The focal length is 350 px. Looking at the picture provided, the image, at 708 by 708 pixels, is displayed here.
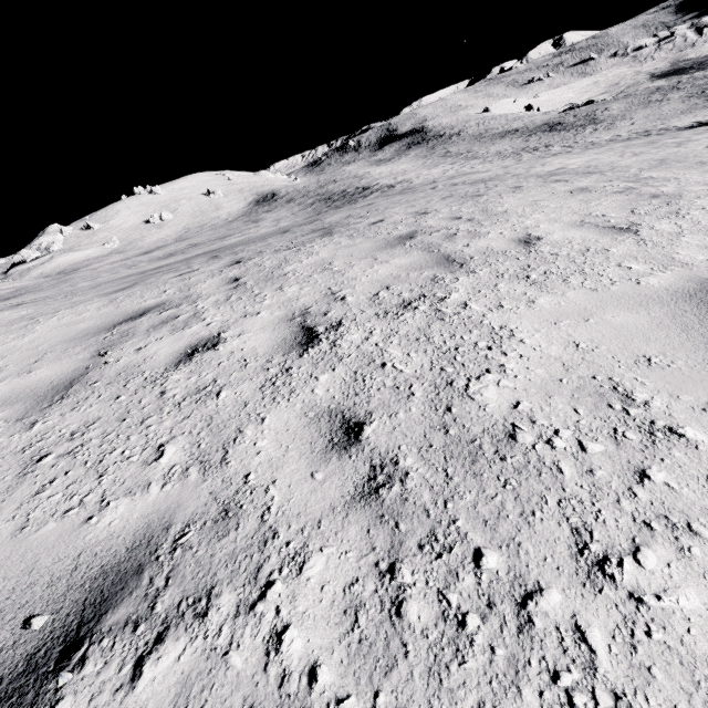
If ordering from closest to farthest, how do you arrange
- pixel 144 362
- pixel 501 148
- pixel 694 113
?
1. pixel 144 362
2. pixel 694 113
3. pixel 501 148

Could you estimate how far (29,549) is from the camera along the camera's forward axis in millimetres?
1661

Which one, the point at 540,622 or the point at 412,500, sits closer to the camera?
the point at 540,622

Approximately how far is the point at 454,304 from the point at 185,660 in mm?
2914

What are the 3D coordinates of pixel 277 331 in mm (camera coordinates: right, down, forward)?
(-735, -217, 3383)

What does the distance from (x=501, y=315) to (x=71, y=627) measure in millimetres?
3040

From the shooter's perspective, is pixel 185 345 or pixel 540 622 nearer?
pixel 540 622

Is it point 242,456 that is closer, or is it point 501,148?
point 242,456

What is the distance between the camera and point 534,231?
16.1 ft

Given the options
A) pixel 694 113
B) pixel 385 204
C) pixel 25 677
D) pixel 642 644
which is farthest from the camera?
pixel 694 113

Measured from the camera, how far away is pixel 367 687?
1022 mm

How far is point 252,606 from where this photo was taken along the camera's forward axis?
1.26m

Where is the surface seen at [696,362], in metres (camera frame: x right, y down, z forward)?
(1.94, 0.05, 2.01)

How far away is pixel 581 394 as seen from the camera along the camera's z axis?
192 cm

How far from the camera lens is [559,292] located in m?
3.08

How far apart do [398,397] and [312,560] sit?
1046 millimetres

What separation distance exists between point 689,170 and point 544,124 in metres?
81.2

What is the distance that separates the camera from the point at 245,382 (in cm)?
265

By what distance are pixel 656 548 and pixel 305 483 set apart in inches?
53.4

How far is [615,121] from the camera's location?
49.0m

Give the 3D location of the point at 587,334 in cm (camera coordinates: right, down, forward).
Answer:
(161, -13, 243)

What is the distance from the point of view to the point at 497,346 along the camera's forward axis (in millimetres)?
2475

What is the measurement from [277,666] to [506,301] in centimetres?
291
